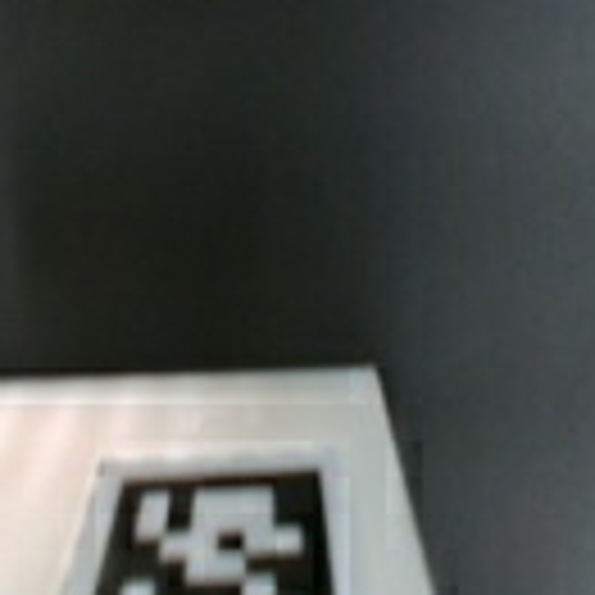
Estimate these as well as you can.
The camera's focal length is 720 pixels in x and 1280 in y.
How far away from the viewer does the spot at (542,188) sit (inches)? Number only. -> 3.4
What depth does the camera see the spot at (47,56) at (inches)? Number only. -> 3.3
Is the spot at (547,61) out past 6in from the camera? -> no
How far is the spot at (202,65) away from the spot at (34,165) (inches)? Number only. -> 0.8
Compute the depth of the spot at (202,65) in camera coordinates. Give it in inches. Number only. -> 3.3
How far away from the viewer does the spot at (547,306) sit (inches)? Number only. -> 3.5
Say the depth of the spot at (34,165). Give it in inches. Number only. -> 3.4
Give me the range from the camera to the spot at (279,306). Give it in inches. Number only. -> 3.5
